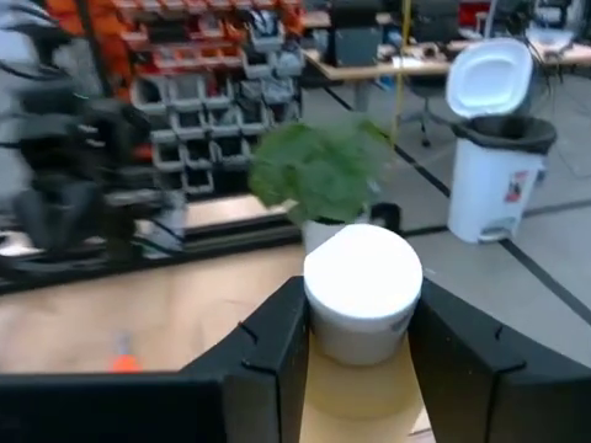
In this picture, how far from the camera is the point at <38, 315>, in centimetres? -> 54.5 centimetres
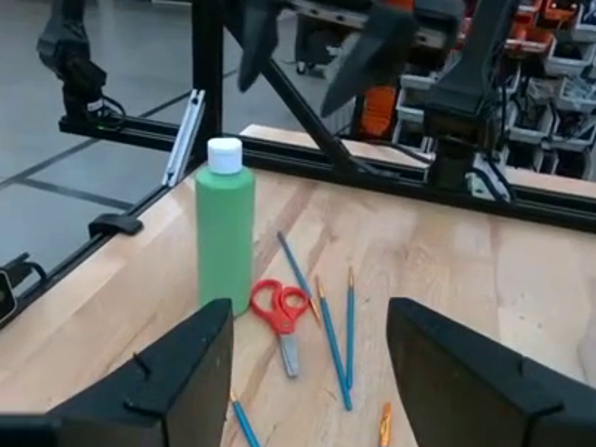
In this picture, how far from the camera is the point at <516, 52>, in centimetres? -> 199.2 centimetres
